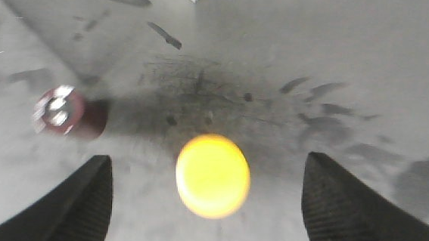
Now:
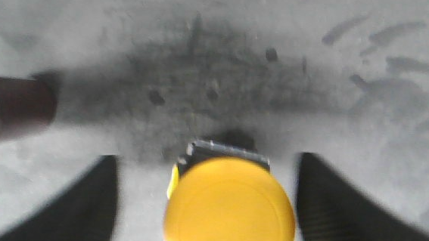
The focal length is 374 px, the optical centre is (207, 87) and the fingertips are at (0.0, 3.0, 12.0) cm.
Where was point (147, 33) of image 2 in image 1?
[169, 79]
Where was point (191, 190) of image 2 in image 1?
[192, 153]
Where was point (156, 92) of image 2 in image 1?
[171, 117]
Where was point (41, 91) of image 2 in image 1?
[99, 109]
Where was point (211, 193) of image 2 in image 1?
[203, 154]
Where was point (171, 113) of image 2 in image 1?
[180, 131]
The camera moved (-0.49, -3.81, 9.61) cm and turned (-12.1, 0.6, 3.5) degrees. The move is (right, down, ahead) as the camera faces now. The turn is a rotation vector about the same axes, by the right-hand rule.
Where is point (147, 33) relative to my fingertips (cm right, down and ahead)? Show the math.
Same point in image 1: (169, 79)
Lens distortion: small
Without the rotation = (169, 79) rotated by (12.1, -0.6, -3.5) degrees = (161, 1)
Parallax in y = 1 - 33 = -32 px
Pixels from centre = 1 - 87 = -86 px
Depth = (focal length * move down - pixels from centre * move ahead) / parallax = (374 * (-3.81) - (-86) * 9.61) / (-32) = (-1424.94 - (-826.46)) / (-32) = -598.48 / (-32) = 18.7 cm
Right of the camera = (x - centre x) * depth / focal length = (147 - 207) * 18.7 / 374 = -3.0 cm
Down from the camera = (y - centre y) * depth / focal length = (33 - 87) * 18.7 / 374 = -2.7 cm
From the fingertips = (right, down, depth) - fingertips = (-3.0, -2.7, 18.7) - (0.0, 3.0, 12.0) = (-3.0, -5.7, 6.7) cm
Between the fingers? no
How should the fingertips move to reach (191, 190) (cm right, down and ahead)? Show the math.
Same point in image 1: (192, 153)
Lens distortion: small
Without the rotation = (192, 153) rotated by (12.1, -0.6, -3.5) degrees = (190, 74)
Parallax in y = 74 - 190 = -116 px
Pixels from centre = 74 - 87 = -13 px
Depth = (focal length * move down - pixels from centre * move ahead) / parallax = (374 * (-3.81) - (-13) * 9.61) / (-116) = (-1424.94 - (-124.93)) / (-116) = -1300.01 / (-116) = 11.2 cm
Right of the camera = (x - centre x) * depth / focal length = (191 - 207) * 11.2 / 374 = -0.5 cm
Down from the camera = (y - centre y) * depth / focal length = (190 - 87) * 11.2 / 374 = 3.1 cm
From the fingertips = (right, down, depth) - fingertips = (-0.5, 3.1, 11.2) - (0.0, 3.0, 12.0) = (-0.5, 0.1, -0.8) cm
Between the fingers? yes
